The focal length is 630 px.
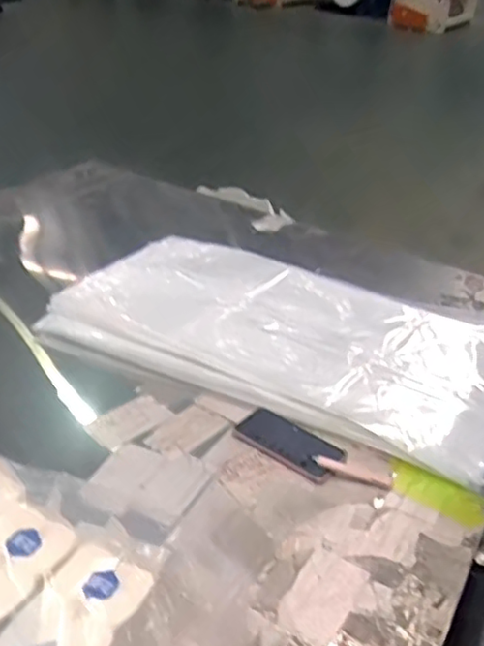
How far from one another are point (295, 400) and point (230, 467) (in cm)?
17.1

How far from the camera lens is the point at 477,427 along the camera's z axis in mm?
998

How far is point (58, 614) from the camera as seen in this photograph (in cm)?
53.5

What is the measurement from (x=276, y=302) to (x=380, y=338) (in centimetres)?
21.3

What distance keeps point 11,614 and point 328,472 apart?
47.9cm

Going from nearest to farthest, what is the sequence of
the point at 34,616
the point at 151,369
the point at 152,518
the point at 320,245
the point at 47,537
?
the point at 34,616 → the point at 47,537 → the point at 152,518 → the point at 151,369 → the point at 320,245

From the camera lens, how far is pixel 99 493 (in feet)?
2.704

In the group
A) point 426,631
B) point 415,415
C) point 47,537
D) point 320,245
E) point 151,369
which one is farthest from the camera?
point 320,245

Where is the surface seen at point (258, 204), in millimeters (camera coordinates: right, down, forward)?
(50, -333, 1874)

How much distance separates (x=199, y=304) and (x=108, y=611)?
794mm

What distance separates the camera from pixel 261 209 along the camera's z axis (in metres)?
1.862

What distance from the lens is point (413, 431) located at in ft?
3.116

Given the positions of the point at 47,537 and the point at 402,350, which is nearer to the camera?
the point at 47,537

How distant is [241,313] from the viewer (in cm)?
121.5

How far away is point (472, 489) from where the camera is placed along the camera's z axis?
891 mm

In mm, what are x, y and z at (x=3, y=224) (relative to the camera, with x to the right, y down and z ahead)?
(-580, -235, 1608)

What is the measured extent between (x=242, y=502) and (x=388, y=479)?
0.214 meters

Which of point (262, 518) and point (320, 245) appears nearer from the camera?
point (262, 518)

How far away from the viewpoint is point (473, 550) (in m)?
0.789

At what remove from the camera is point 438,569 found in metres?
0.763

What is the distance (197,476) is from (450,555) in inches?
13.95

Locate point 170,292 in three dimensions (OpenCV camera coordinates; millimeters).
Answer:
(-142, -58, 1301)
